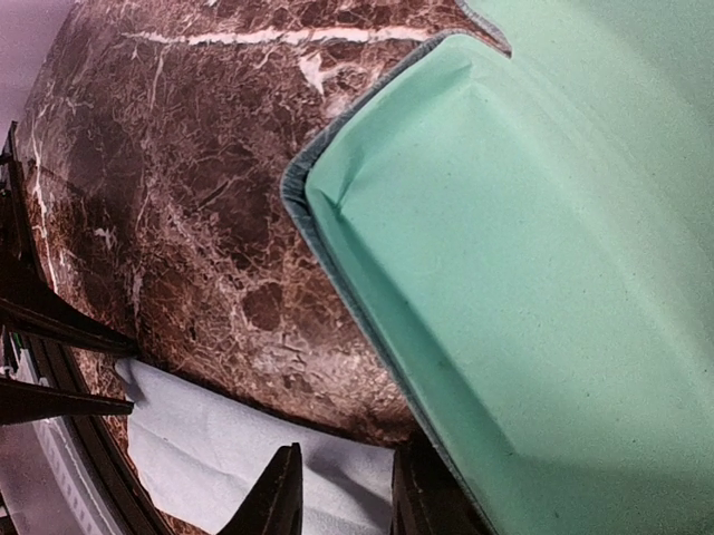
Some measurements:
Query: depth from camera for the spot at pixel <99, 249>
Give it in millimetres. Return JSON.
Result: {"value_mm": 180}
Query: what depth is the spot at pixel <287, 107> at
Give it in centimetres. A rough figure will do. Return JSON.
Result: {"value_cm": 12}
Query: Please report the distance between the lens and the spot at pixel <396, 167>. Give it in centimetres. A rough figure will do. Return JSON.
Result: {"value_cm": 10}
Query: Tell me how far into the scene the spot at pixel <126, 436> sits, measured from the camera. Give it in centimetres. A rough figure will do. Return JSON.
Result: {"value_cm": 16}
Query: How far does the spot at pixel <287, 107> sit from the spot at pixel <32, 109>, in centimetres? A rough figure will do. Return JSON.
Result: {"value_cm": 41}
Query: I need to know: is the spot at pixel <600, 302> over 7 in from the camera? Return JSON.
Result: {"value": false}
